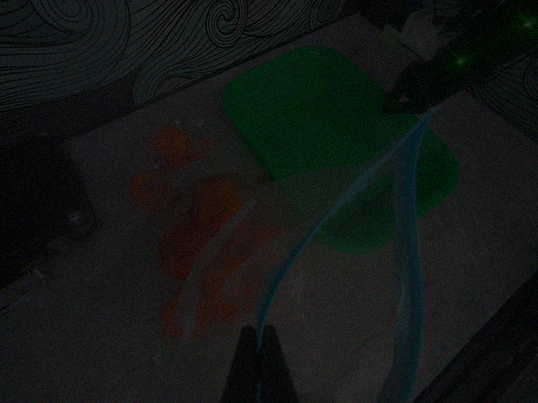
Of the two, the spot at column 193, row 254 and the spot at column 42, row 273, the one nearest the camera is the spot at column 193, row 254.
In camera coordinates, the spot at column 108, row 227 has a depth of 39.6 cm.
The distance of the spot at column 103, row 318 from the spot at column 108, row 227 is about 14.5 cm.
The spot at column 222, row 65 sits 61.0 cm from the camera.
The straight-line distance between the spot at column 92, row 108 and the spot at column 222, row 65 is 33.0 cm.
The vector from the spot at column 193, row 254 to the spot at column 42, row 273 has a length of 28.4 cm.
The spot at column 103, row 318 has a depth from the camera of 33.6 cm.
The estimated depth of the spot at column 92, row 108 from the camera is 49.5 cm.
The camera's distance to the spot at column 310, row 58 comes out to 49.6 cm.
